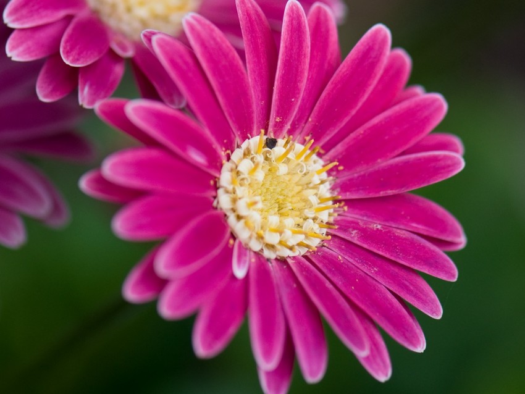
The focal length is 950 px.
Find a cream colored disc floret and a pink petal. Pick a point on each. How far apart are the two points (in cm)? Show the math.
Cream colored disc floret: pixel (276, 197), depth ~ 17.3 cm
Pink petal: pixel (401, 175), depth ~ 16.5 cm
Difference across the image ~ 2.2 cm
Depth difference = 17.3 - 16.5 = 0.8 cm
Straight-line distance = sqrt(difference across the image**2 + depth difference**2) = sqrt(2.2**2 + 0.8**2) = 2.3 cm
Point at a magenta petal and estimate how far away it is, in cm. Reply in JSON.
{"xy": [222, 73], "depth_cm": 14.9}
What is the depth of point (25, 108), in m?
0.177
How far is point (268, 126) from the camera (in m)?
0.166
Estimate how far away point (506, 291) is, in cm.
22.2
